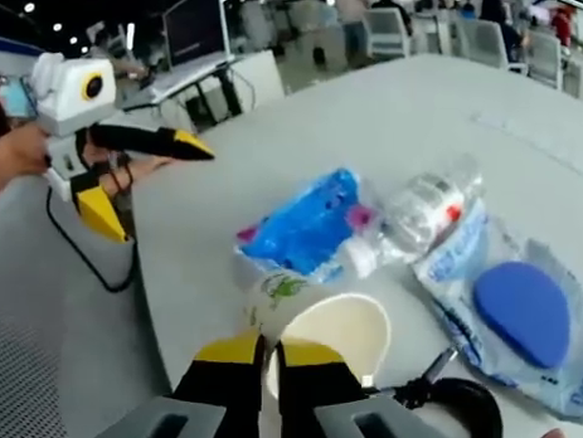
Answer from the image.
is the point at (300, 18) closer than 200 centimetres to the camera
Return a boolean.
False
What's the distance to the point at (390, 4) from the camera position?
190.6 centimetres.
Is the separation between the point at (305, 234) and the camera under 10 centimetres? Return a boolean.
False
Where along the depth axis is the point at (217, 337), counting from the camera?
20.3 centimetres.
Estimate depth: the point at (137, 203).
41.2 centimetres.
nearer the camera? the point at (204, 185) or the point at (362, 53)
The point at (204, 185).
